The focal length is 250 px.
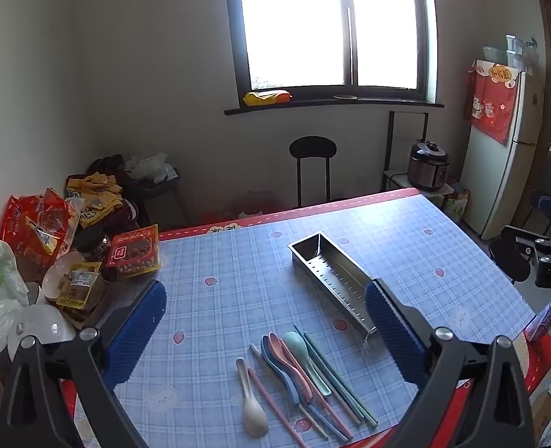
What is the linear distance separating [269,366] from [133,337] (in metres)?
0.383

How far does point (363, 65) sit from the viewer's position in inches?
52.70

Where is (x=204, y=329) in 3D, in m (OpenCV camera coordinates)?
(-0.144, 0.217, 0.465)

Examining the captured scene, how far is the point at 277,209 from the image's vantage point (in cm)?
149.8

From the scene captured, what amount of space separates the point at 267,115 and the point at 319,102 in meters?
0.304

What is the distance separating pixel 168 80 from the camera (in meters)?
1.045

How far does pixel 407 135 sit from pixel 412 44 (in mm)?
733

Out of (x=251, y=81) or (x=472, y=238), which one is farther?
(x=472, y=238)

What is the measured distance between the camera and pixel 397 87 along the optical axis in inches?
57.82

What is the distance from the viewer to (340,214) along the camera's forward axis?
0.750m

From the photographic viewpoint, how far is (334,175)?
1.596 m

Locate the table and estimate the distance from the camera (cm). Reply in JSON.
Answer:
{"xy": [226, 261], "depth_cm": 62.2}

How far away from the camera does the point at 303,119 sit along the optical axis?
1329 millimetres

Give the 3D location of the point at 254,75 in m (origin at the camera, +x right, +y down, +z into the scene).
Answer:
(-0.112, -0.850, 1.247)

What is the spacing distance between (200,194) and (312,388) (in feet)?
4.189

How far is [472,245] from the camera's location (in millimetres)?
571

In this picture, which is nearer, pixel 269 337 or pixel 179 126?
pixel 269 337

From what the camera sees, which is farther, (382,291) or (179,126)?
(179,126)
